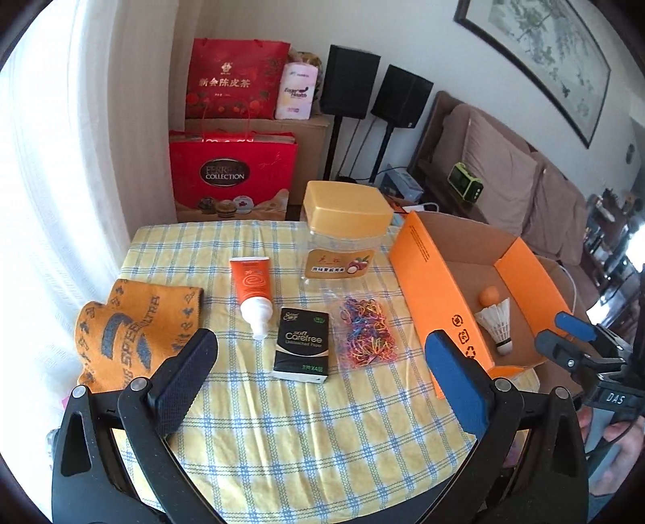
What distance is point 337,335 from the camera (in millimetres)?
267

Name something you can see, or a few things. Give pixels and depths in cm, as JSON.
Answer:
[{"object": "black tissue pack", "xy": [302, 345], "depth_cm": 23.1}, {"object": "round table", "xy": [281, 427], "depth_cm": 19.1}]

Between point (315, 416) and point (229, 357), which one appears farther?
point (229, 357)

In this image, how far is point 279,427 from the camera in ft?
0.625

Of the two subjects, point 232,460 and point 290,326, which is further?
point 290,326

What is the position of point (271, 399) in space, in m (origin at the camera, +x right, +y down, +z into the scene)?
(-0.047, 0.133, 0.208)

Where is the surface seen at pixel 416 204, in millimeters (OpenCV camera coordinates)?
(358, -211, 872)

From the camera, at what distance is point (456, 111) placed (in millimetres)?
813

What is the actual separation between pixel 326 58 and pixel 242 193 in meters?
0.578

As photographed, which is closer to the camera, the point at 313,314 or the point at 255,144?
the point at 313,314

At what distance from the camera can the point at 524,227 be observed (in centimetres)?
106.5

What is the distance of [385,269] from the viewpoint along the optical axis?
0.376 m

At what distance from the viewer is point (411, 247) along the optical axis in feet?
1.076

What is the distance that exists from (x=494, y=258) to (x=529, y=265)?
8.7 cm

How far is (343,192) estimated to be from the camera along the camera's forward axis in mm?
258

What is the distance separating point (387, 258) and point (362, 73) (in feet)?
1.830

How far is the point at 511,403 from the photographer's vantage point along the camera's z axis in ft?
0.167

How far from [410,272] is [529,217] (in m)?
1.301
